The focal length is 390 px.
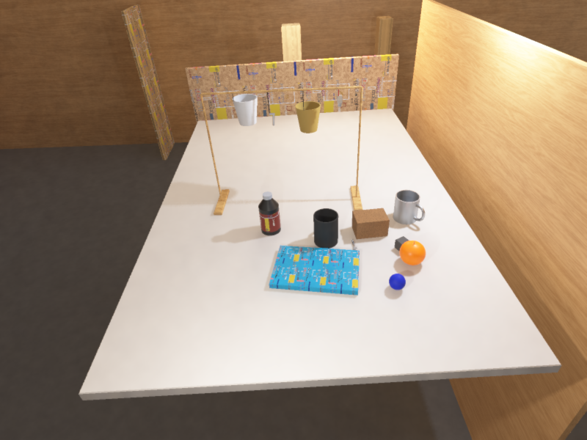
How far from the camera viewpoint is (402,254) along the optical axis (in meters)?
1.11

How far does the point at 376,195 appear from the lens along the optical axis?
4.725 ft

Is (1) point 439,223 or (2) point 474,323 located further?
(1) point 439,223

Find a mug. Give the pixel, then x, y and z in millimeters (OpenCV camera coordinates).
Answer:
(406, 209), at (364, -34, 1254)

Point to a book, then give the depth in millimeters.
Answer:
(316, 270), 1113 millimeters

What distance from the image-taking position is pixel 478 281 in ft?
3.49

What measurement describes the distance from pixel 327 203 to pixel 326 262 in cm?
33.3

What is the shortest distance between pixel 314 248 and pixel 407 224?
1.108 ft

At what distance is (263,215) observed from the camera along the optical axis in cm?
123.6

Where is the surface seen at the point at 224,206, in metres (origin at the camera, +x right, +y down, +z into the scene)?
(-0.254, -0.050, 1.421)

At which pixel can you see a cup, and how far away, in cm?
(246, 108), 122.3 cm

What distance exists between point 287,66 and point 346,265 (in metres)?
1.28

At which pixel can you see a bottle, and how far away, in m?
(269, 215), 1.230 m

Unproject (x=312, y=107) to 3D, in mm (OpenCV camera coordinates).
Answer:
(65, -377, 1299)

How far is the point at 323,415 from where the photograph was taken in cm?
170.7

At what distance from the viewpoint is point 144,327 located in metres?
1.00

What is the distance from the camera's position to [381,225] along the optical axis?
121.5cm

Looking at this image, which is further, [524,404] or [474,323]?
[524,404]

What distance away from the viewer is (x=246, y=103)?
1.21 m

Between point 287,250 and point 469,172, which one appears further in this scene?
point 469,172

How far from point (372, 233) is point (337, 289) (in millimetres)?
268
